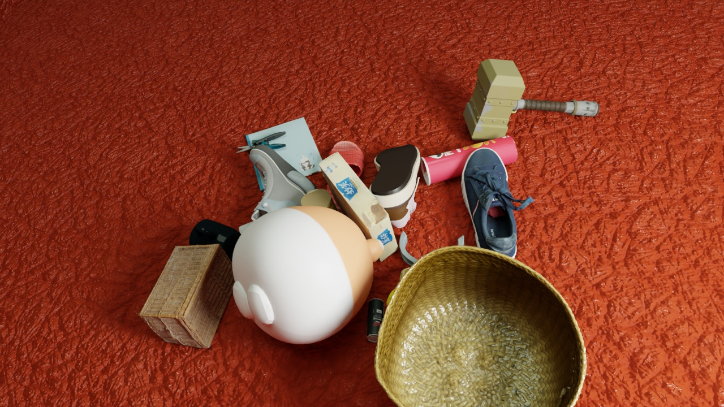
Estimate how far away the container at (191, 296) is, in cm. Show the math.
Edges: (210, 244), (169, 342)
True span parallel to the image plane ≈ 22.2 cm
Span in pixels = √((210 − 169)² + (342 − 244)²) = 106 px
Focal length ≈ 520 px
Depth = focal length × true span ÷ span in pixels = 520 × 22.2 ÷ 106 = 108.9 cm
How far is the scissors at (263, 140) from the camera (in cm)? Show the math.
Edges: (236, 152), (284, 144)
True span parallel to the image plane ≈ 13.6 cm
Span in pixels = √((284 − 236)² + (152 − 144)²) = 49 px
Depth = focal length × true span ÷ span in pixels = 520 × 13.6 ÷ 49 = 144.3 cm
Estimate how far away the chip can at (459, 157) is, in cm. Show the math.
Edges: (421, 171), (516, 147)
True span parallel to the image plane ≈ 23.7 cm
Span in pixels = √((516 − 421)² + (171 − 147)²) = 98 px
Depth = focal length × true span ÷ span in pixels = 520 × 23.7 ÷ 98 = 125.8 cm
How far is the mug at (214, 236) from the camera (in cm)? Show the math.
Edges: (192, 229), (235, 245)
True span parallel to the image plane ≈ 10.3 cm
Span in pixels = √((235 − 192)² + (245 − 229)²) = 46 px
Depth = focal length × true span ÷ span in pixels = 520 × 10.3 ÷ 46 = 116.4 cm
